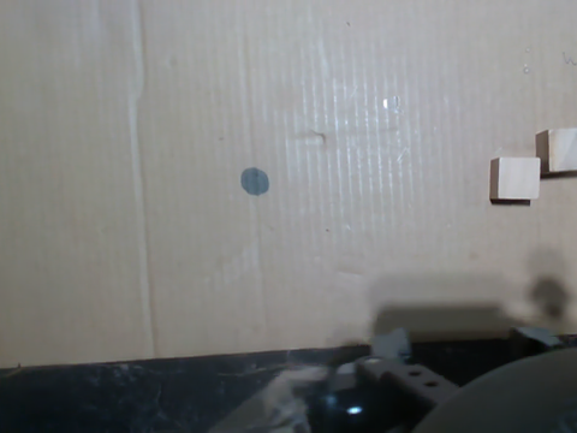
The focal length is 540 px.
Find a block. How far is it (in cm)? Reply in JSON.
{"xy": [516, 172], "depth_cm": 39.2}
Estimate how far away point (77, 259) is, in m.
0.424
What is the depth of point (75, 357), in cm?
42.5
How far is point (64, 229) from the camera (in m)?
0.423
